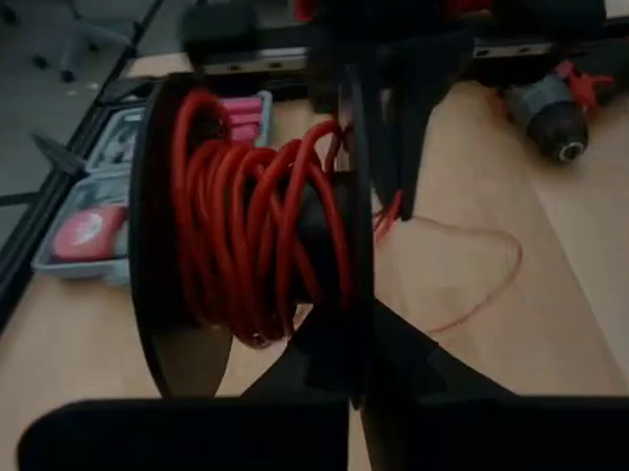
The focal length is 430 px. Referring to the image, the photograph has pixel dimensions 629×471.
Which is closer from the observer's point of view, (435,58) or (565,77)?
(435,58)

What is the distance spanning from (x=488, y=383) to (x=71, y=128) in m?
2.484

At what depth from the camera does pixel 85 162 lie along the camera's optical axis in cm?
47.4

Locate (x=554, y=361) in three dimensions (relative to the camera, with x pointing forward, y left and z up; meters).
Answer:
(0.280, -0.161, -0.085)

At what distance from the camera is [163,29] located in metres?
2.779

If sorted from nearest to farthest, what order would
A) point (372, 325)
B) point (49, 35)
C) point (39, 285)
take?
point (372, 325) < point (39, 285) < point (49, 35)

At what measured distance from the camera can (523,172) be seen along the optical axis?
1.317ft

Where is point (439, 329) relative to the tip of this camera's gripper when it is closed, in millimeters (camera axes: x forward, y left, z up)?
(199, -81, -48)

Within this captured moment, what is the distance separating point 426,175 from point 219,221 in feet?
1.150

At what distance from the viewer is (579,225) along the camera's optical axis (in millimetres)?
350

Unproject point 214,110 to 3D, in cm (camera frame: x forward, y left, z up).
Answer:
(12.4, 2.9, 3.6)

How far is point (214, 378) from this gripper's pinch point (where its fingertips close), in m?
0.044

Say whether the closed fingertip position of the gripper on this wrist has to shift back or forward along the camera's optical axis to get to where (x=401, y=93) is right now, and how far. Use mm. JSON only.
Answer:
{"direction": "forward", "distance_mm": 82}

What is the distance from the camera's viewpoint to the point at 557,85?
397 millimetres

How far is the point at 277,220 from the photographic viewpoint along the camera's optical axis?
0.095 m

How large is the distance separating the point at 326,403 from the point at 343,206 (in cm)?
6.3

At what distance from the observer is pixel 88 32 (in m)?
2.696

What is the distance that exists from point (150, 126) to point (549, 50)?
0.198m

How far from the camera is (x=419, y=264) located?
1.143 ft

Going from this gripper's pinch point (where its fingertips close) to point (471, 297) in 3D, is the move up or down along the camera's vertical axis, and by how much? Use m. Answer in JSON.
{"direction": "down", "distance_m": 0.027}

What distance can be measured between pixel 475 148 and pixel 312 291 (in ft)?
1.272

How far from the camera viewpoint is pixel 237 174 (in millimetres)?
101

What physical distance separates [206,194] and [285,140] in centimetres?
39.7

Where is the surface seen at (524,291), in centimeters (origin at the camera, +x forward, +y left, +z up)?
(31.8, -15.9, -4.2)

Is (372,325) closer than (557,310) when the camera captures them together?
Yes

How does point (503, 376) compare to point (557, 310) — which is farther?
point (557, 310)

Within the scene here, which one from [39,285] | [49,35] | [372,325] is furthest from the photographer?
[49,35]
